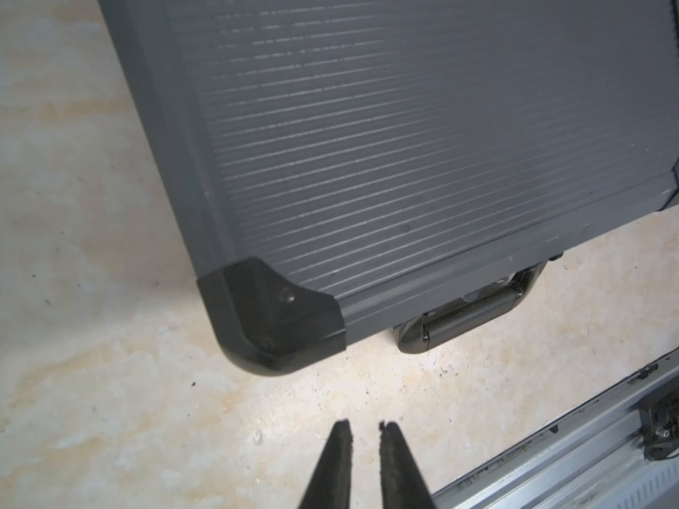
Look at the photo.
Depth check: which is nearer the camera, the surface at (382, 122) or the surface at (39, 393)?
Answer: the surface at (382, 122)
What's the depth to the surface at (561, 147), in centimetres?
Answer: 14.7cm
From where this photo was taken, how far away is the surface at (292, 244), in centimetres?
Answer: 11.3cm
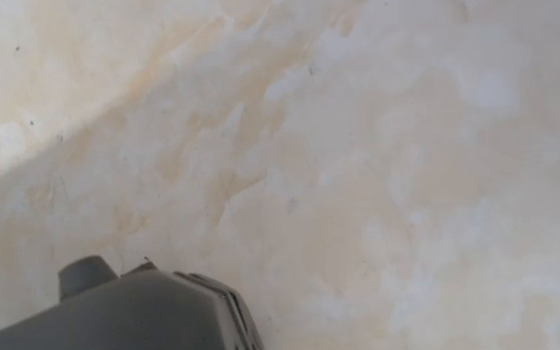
What's the depth to the surface at (285, 44), in centimetres?
Answer: 18.5cm
From where this photo was taken, how far away is the surface at (541, 90), in centimetres?
Answer: 18.3cm
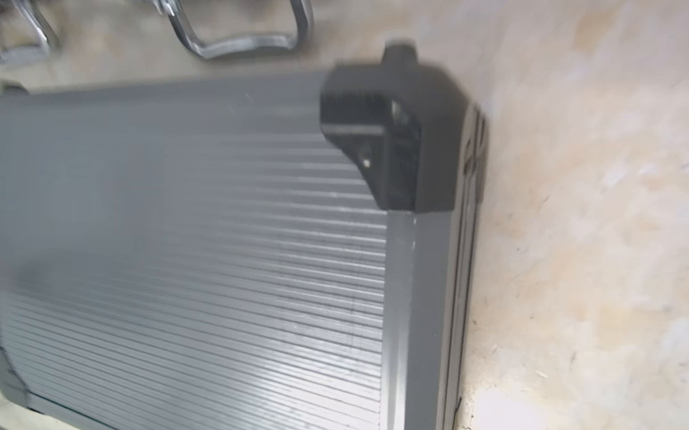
What's the depth to the surface at (40, 232), in centimetres?
Answer: 24.2cm
From where this photo was taken, how far away is the surface at (672, 308), in centimetres?
Answer: 18.5cm
